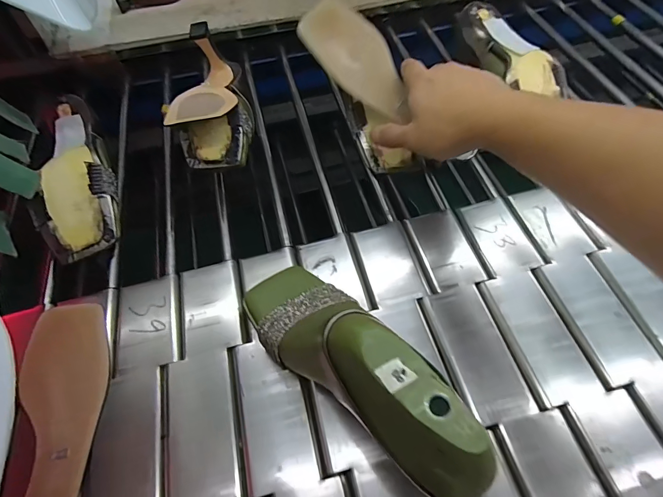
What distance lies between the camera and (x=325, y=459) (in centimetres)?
31.3

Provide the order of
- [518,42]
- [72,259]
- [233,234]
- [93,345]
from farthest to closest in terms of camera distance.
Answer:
1. [233,234]
2. [518,42]
3. [72,259]
4. [93,345]

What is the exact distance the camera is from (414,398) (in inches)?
8.22

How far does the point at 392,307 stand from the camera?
38.1cm

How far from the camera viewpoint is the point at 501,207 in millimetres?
443

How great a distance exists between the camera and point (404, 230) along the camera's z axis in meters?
0.431

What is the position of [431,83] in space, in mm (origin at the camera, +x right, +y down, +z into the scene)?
(92, -152, 349)

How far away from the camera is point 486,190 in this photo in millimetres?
463

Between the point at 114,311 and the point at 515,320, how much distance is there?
1.314ft

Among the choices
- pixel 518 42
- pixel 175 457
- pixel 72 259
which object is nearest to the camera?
pixel 175 457

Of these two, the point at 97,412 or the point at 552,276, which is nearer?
the point at 97,412

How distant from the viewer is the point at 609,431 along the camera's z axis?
1.029 ft

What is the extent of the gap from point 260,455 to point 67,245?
0.992ft

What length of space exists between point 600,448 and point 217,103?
48.8 centimetres

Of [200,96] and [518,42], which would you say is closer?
[200,96]

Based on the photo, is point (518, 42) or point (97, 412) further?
point (518, 42)

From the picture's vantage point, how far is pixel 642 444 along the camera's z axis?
1.011 ft

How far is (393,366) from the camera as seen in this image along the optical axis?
218 mm

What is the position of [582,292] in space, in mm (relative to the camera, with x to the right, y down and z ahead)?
(250, 44, 378)

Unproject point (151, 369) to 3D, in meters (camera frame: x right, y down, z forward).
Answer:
(-0.169, 0.113, 0.356)

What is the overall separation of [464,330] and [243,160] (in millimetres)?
329

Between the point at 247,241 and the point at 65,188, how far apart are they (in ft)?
1.278

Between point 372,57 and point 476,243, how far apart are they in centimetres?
23.4
